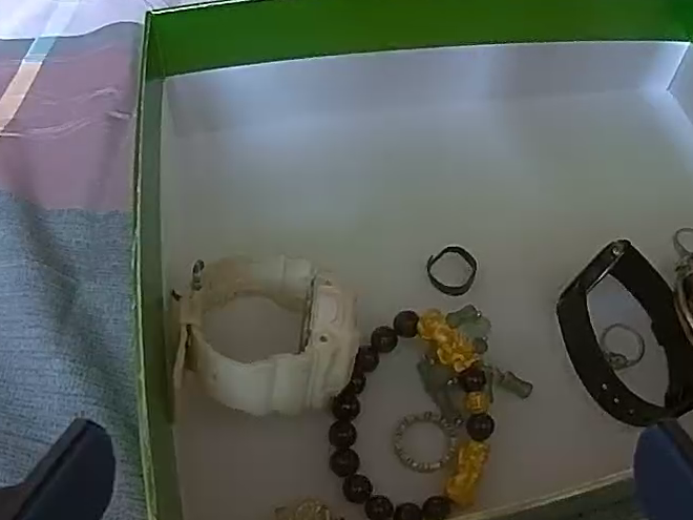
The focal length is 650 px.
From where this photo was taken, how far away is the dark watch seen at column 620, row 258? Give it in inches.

Approximately 9 in.

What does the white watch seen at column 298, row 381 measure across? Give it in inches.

Approximately 2 in.

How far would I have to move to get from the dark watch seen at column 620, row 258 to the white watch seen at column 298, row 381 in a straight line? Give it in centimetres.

Approximately 13 cm.

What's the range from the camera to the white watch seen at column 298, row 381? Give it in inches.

Approximately 8 in.

